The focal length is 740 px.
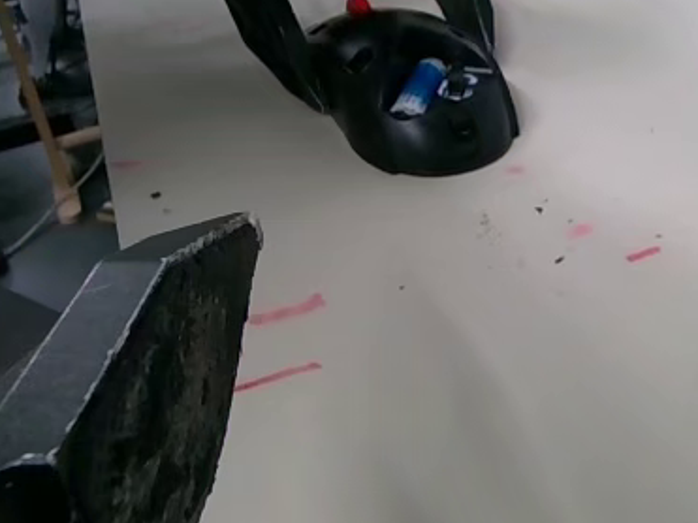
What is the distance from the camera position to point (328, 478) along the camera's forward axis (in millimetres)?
160

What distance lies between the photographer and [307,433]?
0.169m

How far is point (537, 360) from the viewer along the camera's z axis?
177 millimetres

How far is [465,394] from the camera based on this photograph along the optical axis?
17.2 cm

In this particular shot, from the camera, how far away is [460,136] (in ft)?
0.772

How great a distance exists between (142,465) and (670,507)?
0.114 meters

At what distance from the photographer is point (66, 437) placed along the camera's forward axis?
0.197 ft

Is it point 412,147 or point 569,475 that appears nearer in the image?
point 569,475

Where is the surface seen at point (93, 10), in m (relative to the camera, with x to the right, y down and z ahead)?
(-0.121, -0.120, 0.358)

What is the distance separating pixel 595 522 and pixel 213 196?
150 millimetres

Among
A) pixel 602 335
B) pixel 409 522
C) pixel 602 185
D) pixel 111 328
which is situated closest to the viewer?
pixel 111 328

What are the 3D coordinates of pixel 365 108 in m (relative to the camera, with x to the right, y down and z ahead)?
(0.006, -0.051, 0.243)

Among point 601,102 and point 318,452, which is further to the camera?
point 601,102

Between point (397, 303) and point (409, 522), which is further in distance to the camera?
point (397, 303)

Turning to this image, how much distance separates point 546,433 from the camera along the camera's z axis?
0.161m

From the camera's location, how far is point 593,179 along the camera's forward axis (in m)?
0.231

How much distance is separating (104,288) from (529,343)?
0.419 feet

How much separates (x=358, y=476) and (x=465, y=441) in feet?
0.078

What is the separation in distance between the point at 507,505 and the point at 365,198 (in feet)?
0.364

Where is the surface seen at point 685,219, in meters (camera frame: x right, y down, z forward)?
(0.101, -0.012, 0.211)

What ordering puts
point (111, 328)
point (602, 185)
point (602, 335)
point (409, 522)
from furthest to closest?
1. point (602, 185)
2. point (602, 335)
3. point (409, 522)
4. point (111, 328)

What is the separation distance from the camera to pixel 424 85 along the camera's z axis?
0.238 meters
